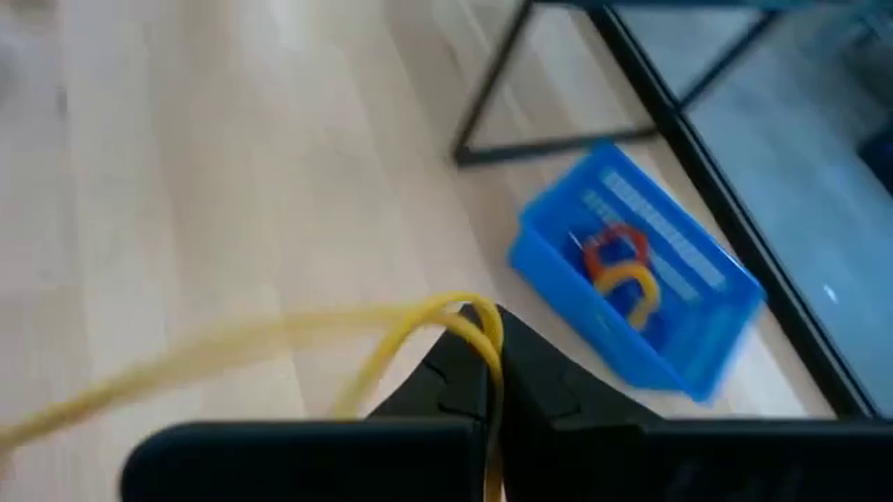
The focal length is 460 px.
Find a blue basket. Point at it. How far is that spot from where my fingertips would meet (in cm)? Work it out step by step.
Where the fingertips would meet: pixel (488, 326), depth ≈ 10.9 cm
Blue basket: pixel (705, 294), depth ≈ 33.7 cm
Ahead = object depth - fingertip depth = 33.7 - 10.9 = 22.8 cm
Right of the fingertips ≈ 18.4 cm
Down from the fingertips ≈ 1.6 cm
Distance = √(ahead² + right² + down²) = √(22.8² + 18.4² + 1.6²) = 29.3 cm
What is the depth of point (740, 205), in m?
0.406
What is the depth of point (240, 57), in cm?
33.8
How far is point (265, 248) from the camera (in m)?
0.282
